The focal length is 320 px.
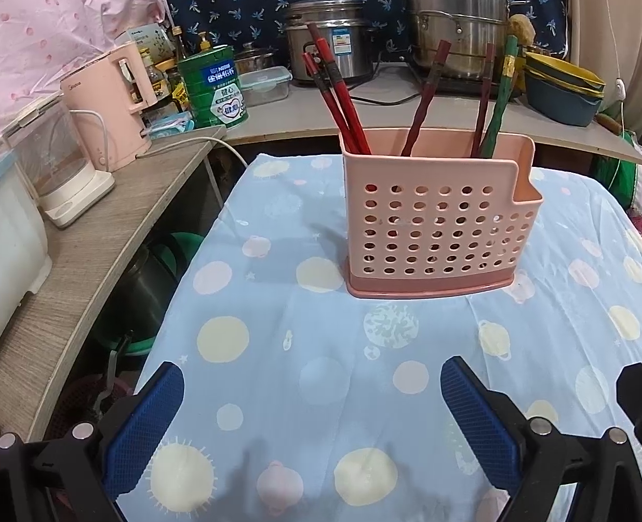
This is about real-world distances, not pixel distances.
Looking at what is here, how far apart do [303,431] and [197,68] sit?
0.661m

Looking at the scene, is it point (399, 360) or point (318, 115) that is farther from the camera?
point (318, 115)

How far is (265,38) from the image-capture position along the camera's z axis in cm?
94.3

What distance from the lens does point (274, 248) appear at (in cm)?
36.4

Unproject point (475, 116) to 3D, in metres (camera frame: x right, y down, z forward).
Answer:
(0.332, -0.309, 0.579)

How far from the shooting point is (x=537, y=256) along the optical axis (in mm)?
319

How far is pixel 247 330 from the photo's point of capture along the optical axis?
291 mm

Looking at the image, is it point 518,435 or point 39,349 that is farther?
point 39,349

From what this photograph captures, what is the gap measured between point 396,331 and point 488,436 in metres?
0.207

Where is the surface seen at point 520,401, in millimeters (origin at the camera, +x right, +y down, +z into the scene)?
(170, 117, 212)

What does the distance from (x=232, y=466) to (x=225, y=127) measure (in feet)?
1.993

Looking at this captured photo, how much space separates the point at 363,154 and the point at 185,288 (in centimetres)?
24.1

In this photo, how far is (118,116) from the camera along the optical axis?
1.611 ft

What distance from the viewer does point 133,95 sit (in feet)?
1.656

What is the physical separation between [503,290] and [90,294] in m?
0.450

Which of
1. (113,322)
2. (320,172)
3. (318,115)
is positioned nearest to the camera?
(320,172)

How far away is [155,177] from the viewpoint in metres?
0.473

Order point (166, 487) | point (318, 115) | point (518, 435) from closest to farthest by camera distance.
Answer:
point (518, 435), point (166, 487), point (318, 115)

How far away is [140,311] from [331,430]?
48.4 cm

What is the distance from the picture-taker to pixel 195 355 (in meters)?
0.277

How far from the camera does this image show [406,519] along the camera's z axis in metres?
0.165

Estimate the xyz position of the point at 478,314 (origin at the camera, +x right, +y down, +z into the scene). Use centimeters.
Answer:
(15.1, 5.1, 27.8)

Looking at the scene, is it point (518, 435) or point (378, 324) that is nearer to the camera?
point (518, 435)
